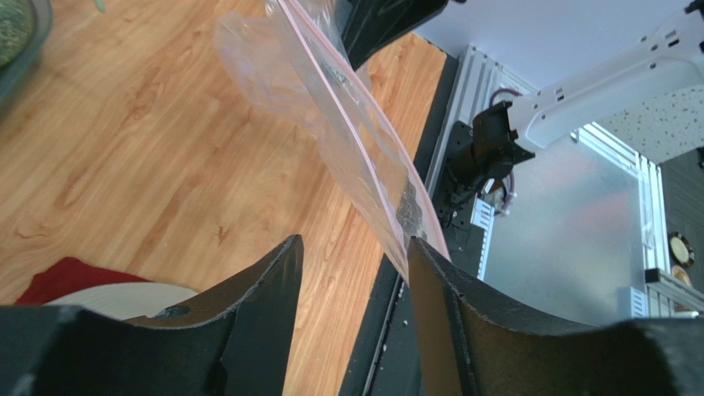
Query: Is pixel (x=316, y=320) more distant from the camera than 230 millimetres? Return JSON.
Result: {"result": true}
Query: Find the distance between pixel (x=316, y=320) and pixel (x=377, y=310). [mm] Roughly is fine. Return JSON.
Result: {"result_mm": 85}
Query: Along the viewing direction, how far away is pixel (x=493, y=313) in mm? Roughly is fine. Return JSON.
Result: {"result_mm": 73}
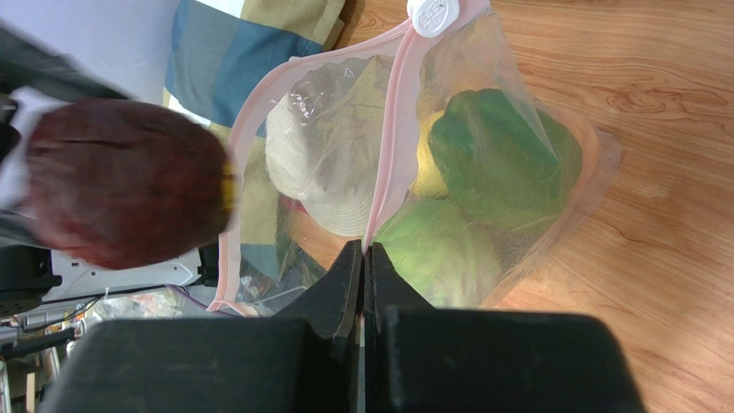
Query: Is pixel (x=590, y=358) more distant from the camera than 20 millimetres? Return JSON.
Result: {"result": true}
Query: Find the distance between pixel (x=589, y=301) and pixel (x=378, y=303). [mm] Roughly is fine. Return JSON.
Result: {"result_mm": 357}
Query: Along the viewing direction, how far away is pixel (x=418, y=319) in mm? Roughly is fine. Return JSON.
Result: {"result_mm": 34}
